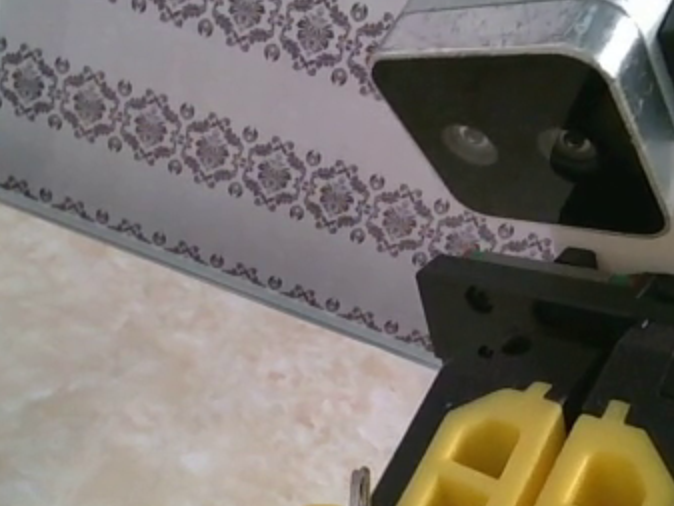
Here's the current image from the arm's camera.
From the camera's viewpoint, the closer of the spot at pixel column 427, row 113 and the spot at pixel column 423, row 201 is the spot at pixel column 427, row 113.
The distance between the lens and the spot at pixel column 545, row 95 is 10.8cm.
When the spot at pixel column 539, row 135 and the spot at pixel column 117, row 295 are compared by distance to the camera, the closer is the spot at pixel column 539, row 135.
